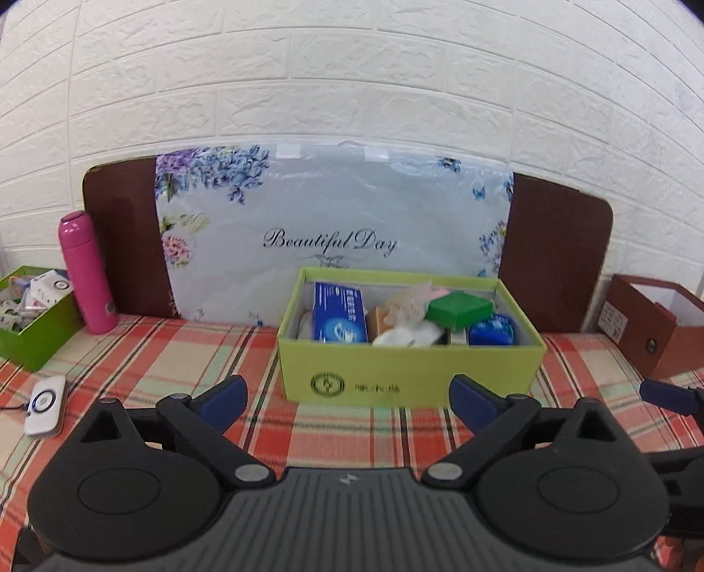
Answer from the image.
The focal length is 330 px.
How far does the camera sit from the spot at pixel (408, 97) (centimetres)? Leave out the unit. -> 35.1
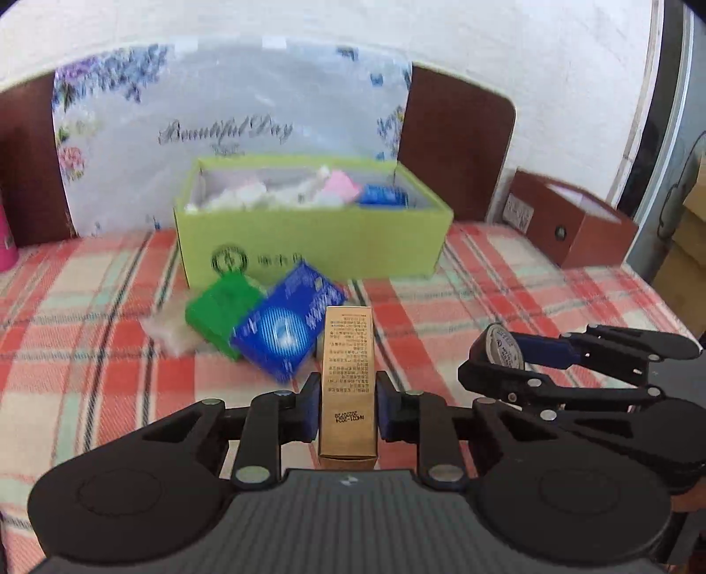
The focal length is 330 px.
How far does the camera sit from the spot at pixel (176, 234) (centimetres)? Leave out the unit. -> 38.3
